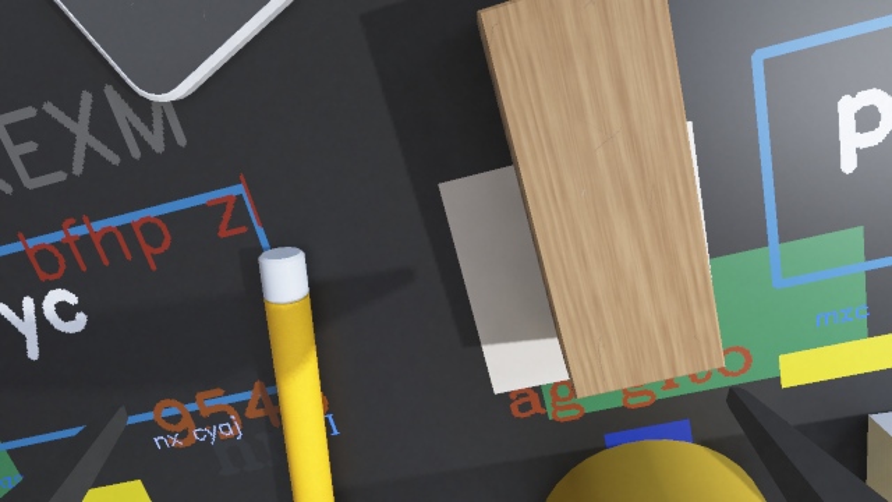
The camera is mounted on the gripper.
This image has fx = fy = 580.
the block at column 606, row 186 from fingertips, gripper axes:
right 41 millimetres / up 25 millimetres / forward 44 millimetres
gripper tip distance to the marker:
88 millimetres
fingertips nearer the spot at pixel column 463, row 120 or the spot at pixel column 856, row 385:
the spot at pixel column 463, row 120
